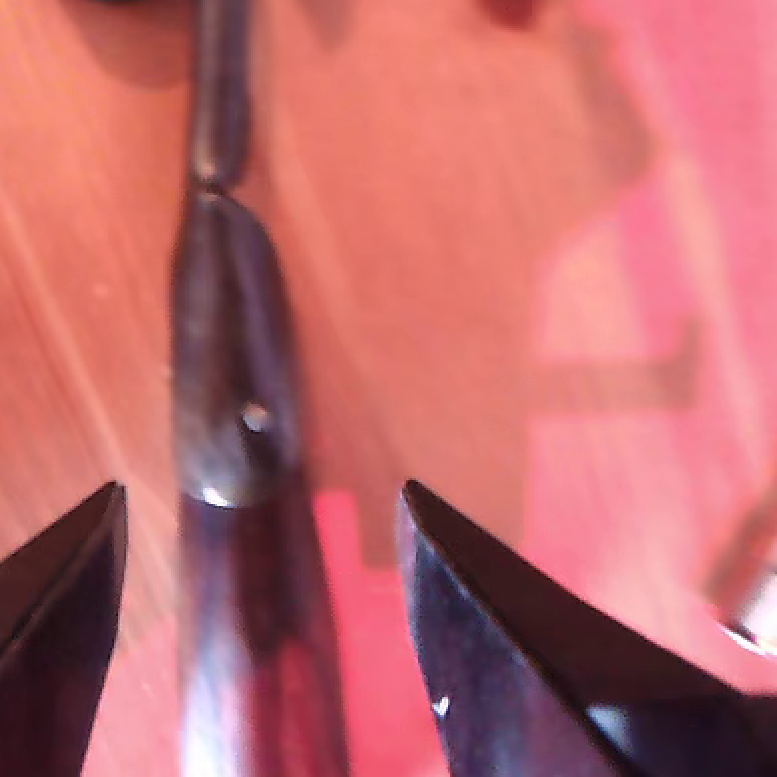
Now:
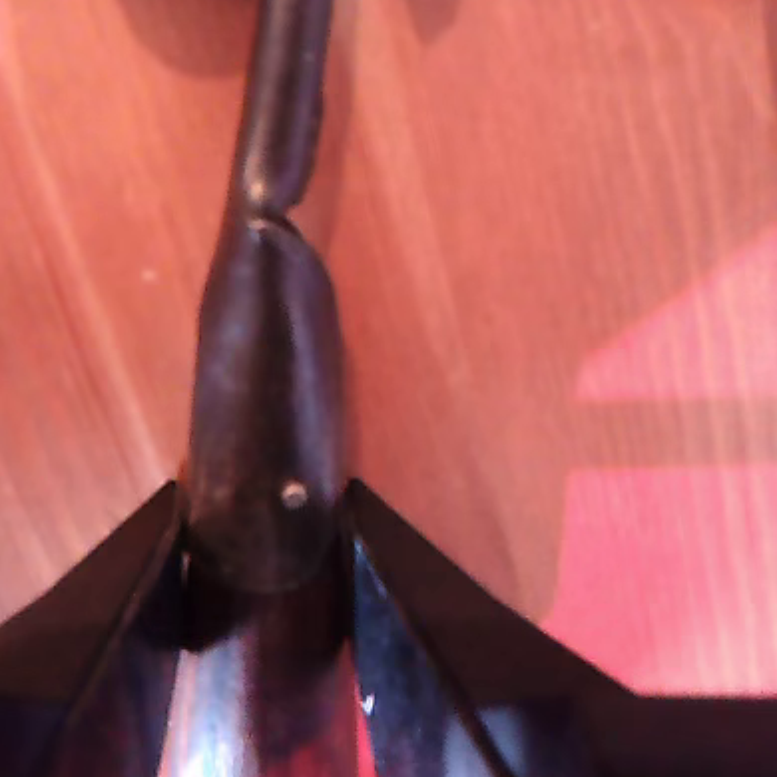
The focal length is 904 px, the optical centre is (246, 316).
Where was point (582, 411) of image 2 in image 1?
[467, 382]
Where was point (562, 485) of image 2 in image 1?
[458, 446]
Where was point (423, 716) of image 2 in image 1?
on the gripper
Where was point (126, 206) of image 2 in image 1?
[78, 234]
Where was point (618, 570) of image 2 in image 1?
[513, 518]
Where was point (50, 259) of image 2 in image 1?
[17, 282]
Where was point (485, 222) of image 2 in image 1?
[370, 230]
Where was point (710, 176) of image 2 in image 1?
[545, 182]
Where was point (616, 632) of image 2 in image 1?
hidden
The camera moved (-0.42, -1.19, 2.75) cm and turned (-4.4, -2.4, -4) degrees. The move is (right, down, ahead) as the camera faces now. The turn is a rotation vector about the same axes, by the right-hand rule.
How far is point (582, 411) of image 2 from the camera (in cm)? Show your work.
In image 1: (467, 382)
Lens distortion: small
With the camera's turn undone = (467, 382) rotated by (4.4, 2.4, 4) degrees = (504, 330)
Shift in y = 330 - 411 = -81 px
Pixels from centre = 330 - 316 = 14 px
Depth = (focal length * move down - pixels from centre * move ahead) / shift = (904 * (-1.19) - 14 * 2.75) / (-81) = (-1075.76 - 38.5) / (-81) = -1114.26 / (-81) = 13.8 cm
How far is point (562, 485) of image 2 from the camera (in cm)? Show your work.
In image 1: (458, 446)
Lens distortion: small
With the camera's turn undone = (458, 446) rotated by (4.4, 2.4, 4) degrees = (489, 393)
Shift in y = 393 - 485 = -92 px
Pixels from centre = 393 - 316 = 77 px
Depth = (focal length * move down - pixels from centre * move ahead) / shift = (904 * (-1.19) - 77 * 2.75) / (-92) = (-1075.76 - 211.75) / (-92) = -1287.51 / (-92) = 14.0 cm
